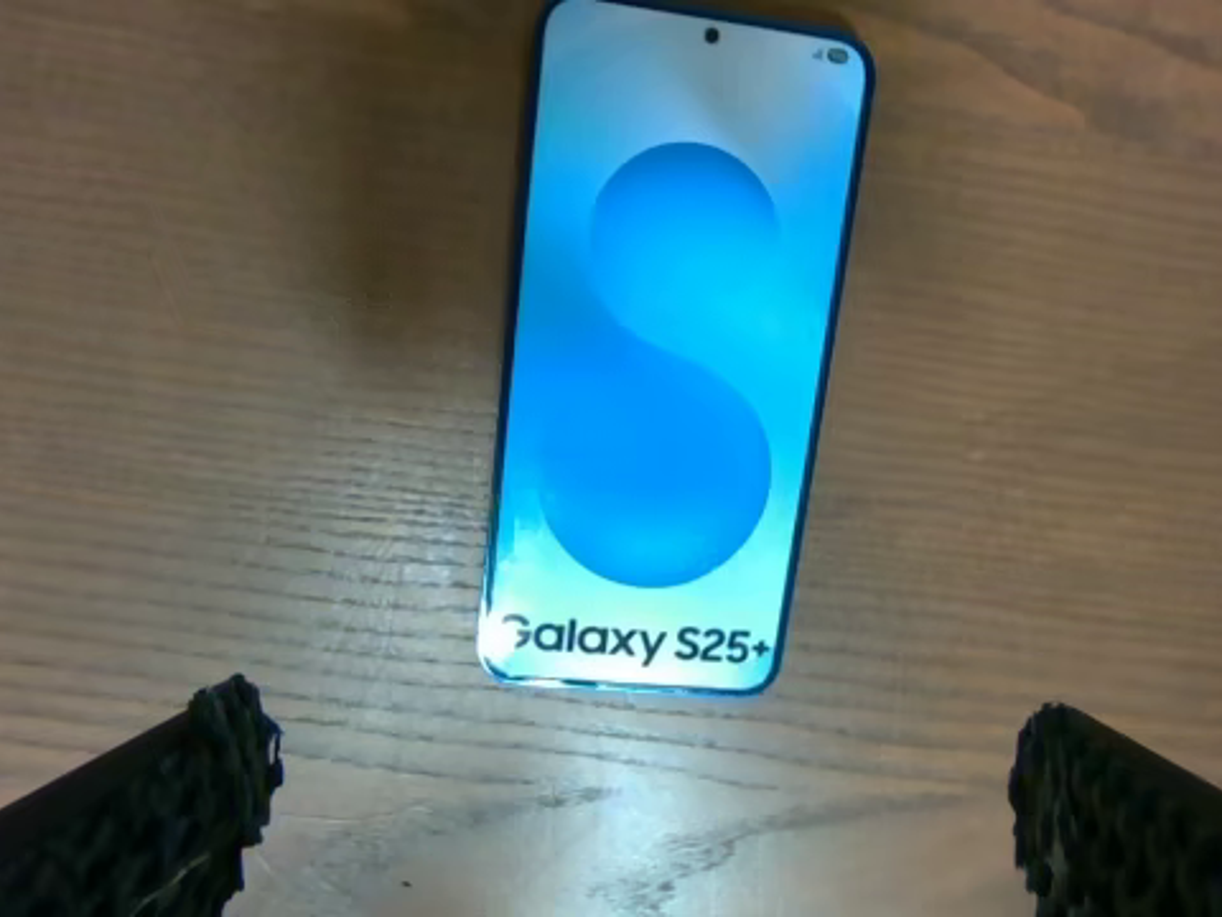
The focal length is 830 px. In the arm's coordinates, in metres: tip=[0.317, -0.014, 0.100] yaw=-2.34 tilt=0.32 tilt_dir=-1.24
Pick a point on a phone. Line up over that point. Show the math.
Phone: at (696, 126)
Going straight down, the gripper lands at: (574, 528)
Offset right in the image ≈ 0.026 m
Offset up in the image ≈ 0.091 m
Image right, in the arm's axes = (cos(yaw), sin(yaw)) = (cos(-2.34), sin(-2.34)) = (-0.696, -0.718)
Image up, in the arm's axes = (-sin(yaw), cos(yaw)) = (0.718, -0.696)
Move = offset right * image right + offset up * image up = 0.026 * (-0.696, -0.718) + 0.091 * (0.718, -0.696) = (0.047, -0.082) m
Goal = tip + move = (0.317, -0.014) + (0.047, -0.082) = (0.364, -0.096) m
Distance to move = sqrt(0.047^2 + (-0.082)^2) = 0.095 m
Lined up already (within 0.02 m)? 0.095 >= 0.02, so no
